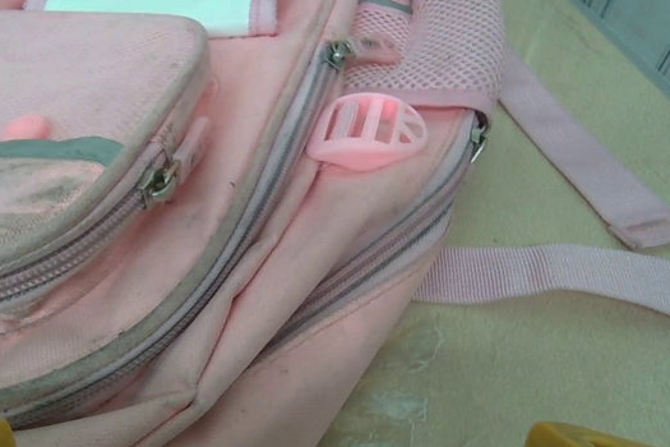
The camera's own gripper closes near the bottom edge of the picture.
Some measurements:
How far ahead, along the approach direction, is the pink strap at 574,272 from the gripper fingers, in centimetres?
9.5 cm.
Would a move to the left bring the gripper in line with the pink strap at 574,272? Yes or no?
No.
